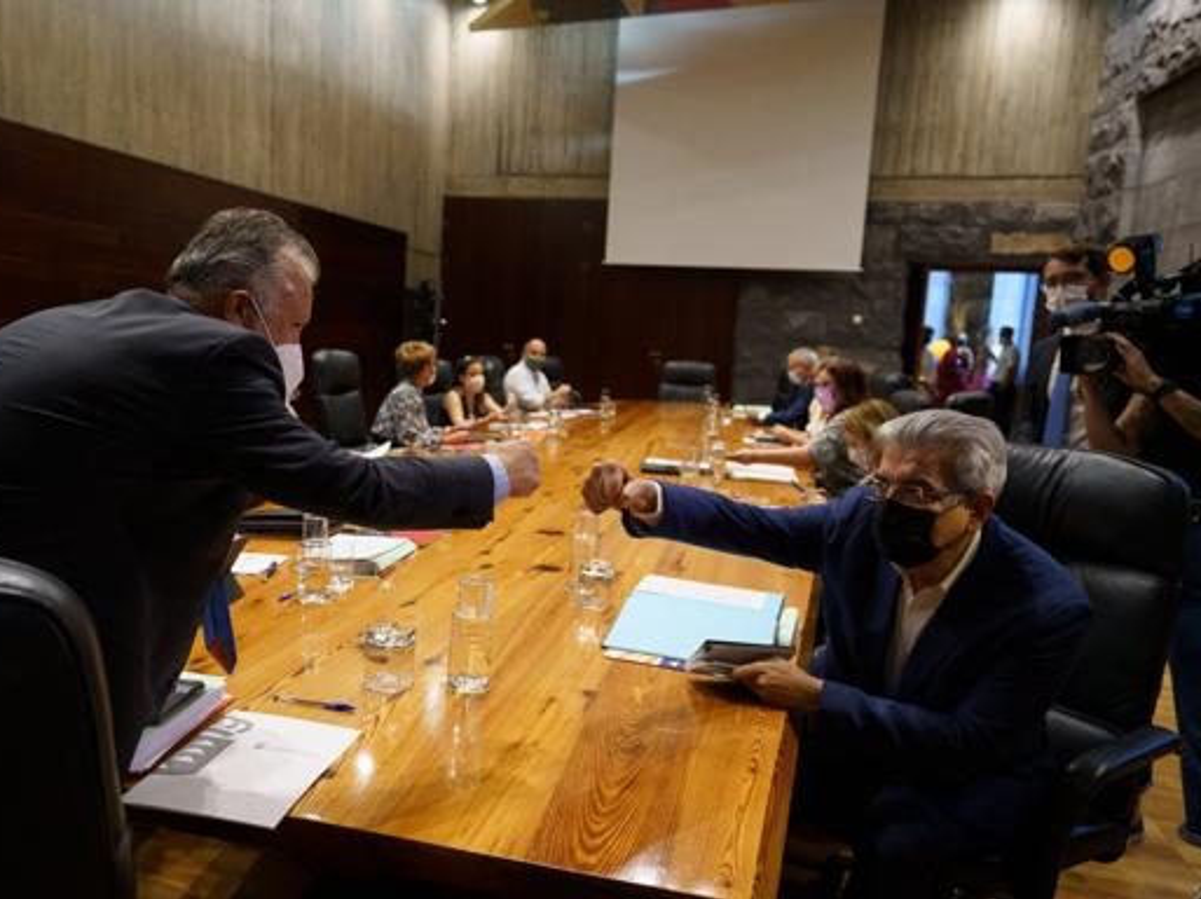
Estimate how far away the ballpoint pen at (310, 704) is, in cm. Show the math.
Edges: (273, 699), (356, 708)
True size across the view ≈ 12.7 cm
Size in the image = sqrt((356 - 273)^2 + (708 - 699)^2) = 83 px
Focal length ≈ 890 px
Depth = focal length * true size / size in the image = 890 * 12.7 / 83 = 136.2 cm
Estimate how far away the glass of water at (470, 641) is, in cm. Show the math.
Edges: (474, 572), (468, 696)
True size across the view ≈ 20.6 cm
Size in the image = sqrt((474 - 468)^2 + (696 - 572)^2) = 124 px
Depth = focal length * true size / size in the image = 890 * 20.6 / 124 = 147.9 cm
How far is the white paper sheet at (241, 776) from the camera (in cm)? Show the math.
Edges: (123, 800), (357, 733)
True size across the view ≈ 31.6 cm
Size in the image = sqrt((357 - 123)^2 + (800 - 733)^2) = 243 px
Depth = focal length * true size / size in the image = 890 * 31.6 / 243 = 115.7 cm
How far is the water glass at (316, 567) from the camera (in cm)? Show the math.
Edges: (313, 539), (314, 605)
True size across the view ≈ 14.1 cm
Size in the image = sqrt((314 - 313)^2 + (605 - 539)^2) = 66 px
Depth = focal length * true size / size in the image = 890 * 14.1 / 66 = 190.1 cm
